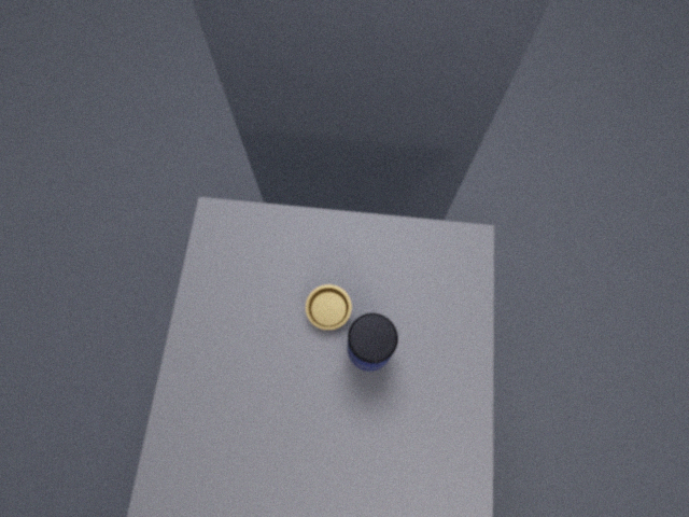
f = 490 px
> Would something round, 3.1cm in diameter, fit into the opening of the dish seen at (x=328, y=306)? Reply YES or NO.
YES
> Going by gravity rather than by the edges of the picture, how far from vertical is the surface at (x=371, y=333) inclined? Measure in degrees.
90
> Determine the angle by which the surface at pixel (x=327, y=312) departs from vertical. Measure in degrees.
90
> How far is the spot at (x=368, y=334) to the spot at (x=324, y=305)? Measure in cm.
14.4
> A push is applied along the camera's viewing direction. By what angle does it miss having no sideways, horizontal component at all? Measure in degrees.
19
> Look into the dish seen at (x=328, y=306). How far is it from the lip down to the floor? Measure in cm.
1.4
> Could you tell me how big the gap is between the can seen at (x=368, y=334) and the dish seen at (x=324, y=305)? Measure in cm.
2.0
